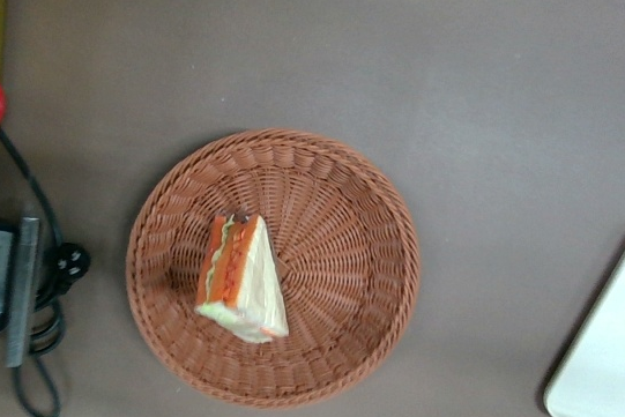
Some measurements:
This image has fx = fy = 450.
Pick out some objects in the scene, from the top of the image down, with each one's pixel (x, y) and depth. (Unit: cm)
1. brown wicker basket: [344, 240]; 47.5 cm
2. sandwich wedge: [239, 290]; 36.6 cm

